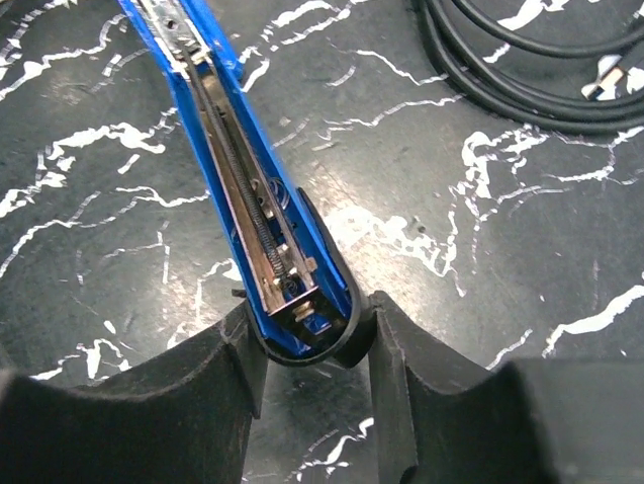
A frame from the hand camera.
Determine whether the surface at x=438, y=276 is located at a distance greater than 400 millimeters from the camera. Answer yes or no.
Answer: no
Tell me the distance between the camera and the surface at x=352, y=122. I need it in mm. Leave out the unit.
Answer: 207
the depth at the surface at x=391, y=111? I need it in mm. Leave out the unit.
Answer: 207
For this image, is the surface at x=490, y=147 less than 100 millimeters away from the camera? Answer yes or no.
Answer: no
